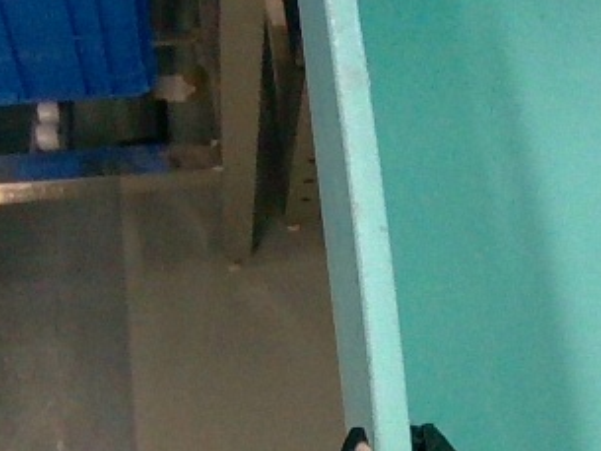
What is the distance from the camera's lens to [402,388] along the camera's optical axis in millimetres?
87

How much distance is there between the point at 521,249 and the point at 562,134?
32 millimetres

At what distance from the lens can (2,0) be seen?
0.80m

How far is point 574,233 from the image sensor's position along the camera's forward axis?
18.7cm

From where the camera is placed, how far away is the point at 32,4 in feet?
2.64

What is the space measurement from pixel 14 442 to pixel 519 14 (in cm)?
91.9

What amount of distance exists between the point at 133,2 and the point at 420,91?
67.5 cm

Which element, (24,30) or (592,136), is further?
(24,30)

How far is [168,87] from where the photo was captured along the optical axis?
1101mm

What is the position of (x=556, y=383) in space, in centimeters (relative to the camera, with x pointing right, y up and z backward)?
(5.7, -3.5, -17.4)

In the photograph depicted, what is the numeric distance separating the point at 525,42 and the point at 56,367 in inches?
37.10

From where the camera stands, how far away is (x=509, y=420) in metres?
0.17

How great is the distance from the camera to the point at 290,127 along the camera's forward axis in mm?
934

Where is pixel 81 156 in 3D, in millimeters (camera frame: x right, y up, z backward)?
(-247, 77, -920)

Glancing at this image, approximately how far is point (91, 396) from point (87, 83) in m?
0.39

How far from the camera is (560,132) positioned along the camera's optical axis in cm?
19.5

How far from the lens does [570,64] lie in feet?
0.66

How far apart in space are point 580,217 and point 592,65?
41 millimetres

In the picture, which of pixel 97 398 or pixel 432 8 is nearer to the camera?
pixel 432 8

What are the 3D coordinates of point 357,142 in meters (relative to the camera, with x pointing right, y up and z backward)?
(0.006, 0.009, -0.088)
